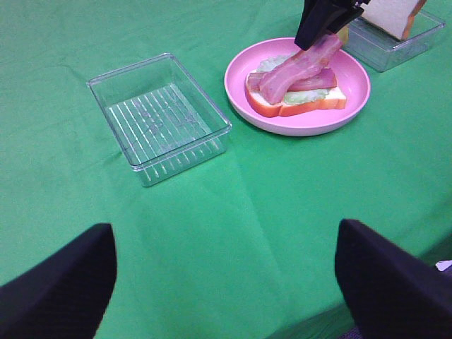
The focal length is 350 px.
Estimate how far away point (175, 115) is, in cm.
51.7
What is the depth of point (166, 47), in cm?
63.6
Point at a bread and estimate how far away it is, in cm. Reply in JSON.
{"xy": [393, 15], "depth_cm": 61.3}
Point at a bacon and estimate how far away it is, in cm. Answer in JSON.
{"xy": [306, 63], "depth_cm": 48.6}
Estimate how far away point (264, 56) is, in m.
0.578
